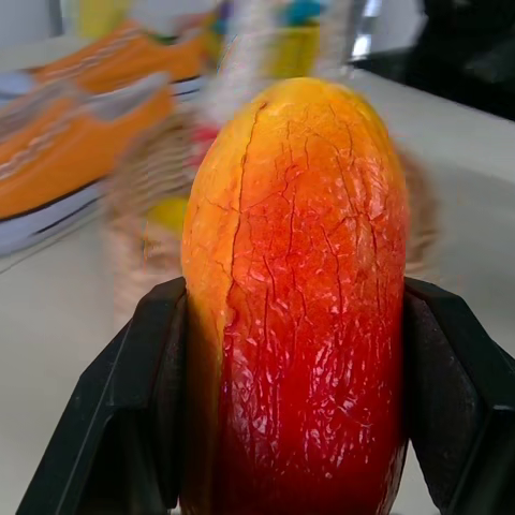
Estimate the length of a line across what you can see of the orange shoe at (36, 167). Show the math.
Actual span ≈ 9.1 cm
Edges: (4, 113), (69, 223)
Apparent span = sqrt((69 - 4)^2 + (223 - 113)^2) = 128 px
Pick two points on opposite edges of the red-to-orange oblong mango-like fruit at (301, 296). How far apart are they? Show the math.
Actual span ≈ 4.0 cm
Edges: (188, 296), (401, 297)
Apparent span = sqrt((401 - 188)^2 + (297 - 296)^2) = 213 px
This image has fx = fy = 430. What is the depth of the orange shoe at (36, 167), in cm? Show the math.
Depth = focal length * actual span / apparent span = 430 * 9.1 / 128 = 30.6 cm
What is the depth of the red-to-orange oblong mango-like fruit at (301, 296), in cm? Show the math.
Depth = focal length * actual span / apparent span = 430 * 4.0 / 213 = 8.1 cm
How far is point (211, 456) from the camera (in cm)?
7.0
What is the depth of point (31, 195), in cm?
29.8
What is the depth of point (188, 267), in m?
0.084
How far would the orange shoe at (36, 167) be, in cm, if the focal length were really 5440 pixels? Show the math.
Depth = focal length * actual span / apparent span = 5440 * 9.1 / 128 = 386.8 cm
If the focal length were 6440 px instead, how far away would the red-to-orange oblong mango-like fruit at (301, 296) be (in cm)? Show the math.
Depth = focal length * actual span / apparent span = 6440 * 4.0 / 213 = 120.9 cm
